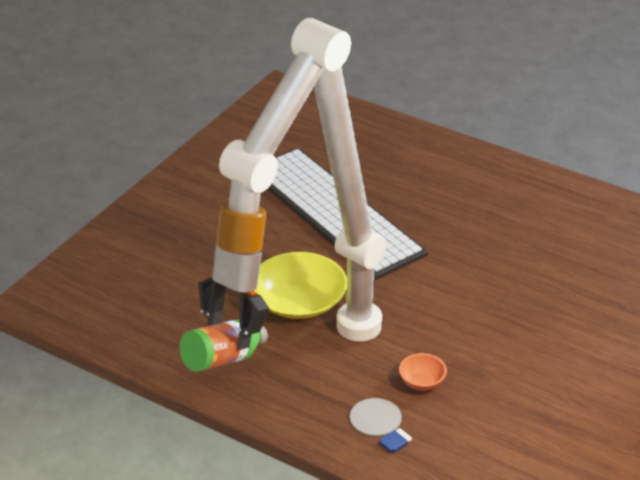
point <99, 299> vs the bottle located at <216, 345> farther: point <99, 299>
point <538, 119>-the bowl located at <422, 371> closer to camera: the bowl located at <422, 371>
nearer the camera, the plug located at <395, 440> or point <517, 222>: the plug located at <395, 440>
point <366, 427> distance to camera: 2.64 m
